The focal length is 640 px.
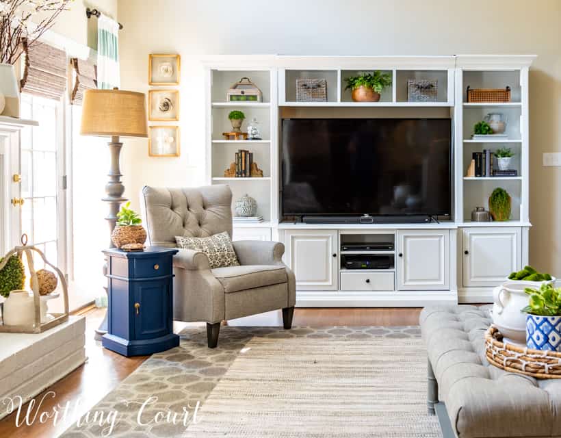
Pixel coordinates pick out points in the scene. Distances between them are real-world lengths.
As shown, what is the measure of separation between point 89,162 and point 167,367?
7.88 feet

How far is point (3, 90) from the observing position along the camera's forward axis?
325 cm

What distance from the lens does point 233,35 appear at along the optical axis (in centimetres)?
585

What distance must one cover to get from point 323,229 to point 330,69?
54.0 inches

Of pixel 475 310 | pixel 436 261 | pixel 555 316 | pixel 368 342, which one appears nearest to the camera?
pixel 555 316

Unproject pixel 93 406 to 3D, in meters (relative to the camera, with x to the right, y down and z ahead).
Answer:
(-0.85, 0.85, 2.89)

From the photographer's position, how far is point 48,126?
4.67 meters

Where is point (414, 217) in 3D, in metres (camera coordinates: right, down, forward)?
(1.17, -0.01, 5.55)

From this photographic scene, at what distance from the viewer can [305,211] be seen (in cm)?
551

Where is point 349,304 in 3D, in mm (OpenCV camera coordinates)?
(576, 706, 5270)

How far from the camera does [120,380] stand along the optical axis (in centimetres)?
329

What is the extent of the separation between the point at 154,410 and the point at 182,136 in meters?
3.50

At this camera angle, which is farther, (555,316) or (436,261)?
(436,261)

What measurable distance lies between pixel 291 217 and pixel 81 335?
103 inches

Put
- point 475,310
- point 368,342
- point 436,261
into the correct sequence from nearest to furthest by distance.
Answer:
1. point 475,310
2. point 368,342
3. point 436,261

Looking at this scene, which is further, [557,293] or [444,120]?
[444,120]

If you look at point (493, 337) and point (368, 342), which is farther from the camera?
point (368, 342)

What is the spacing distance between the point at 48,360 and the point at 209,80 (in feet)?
9.99

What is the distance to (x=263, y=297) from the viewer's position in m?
4.14

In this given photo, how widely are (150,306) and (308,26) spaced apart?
321 centimetres

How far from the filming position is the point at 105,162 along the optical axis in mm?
5344

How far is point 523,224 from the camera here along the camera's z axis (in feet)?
17.5

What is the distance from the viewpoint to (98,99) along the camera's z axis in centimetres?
393
